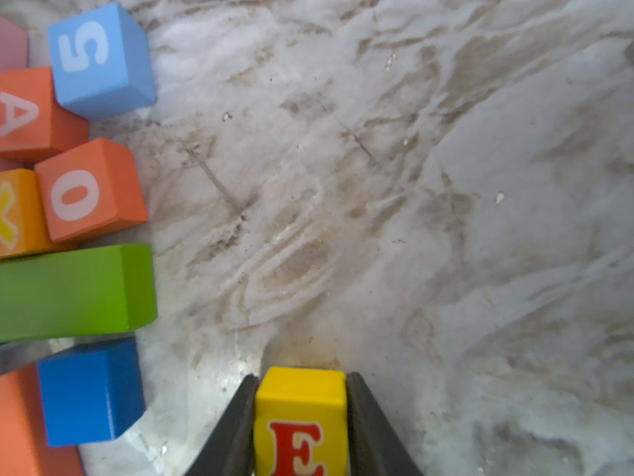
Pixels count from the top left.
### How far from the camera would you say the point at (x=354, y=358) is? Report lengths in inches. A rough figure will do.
4 inches

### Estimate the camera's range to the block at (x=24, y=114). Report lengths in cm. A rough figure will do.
9 centimetres

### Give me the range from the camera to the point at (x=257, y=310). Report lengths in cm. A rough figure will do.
10 centimetres

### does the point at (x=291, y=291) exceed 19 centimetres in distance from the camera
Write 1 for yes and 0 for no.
0

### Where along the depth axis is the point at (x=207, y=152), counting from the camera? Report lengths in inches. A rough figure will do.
4 inches

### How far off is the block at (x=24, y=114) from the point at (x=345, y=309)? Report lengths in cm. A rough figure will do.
14 centimetres

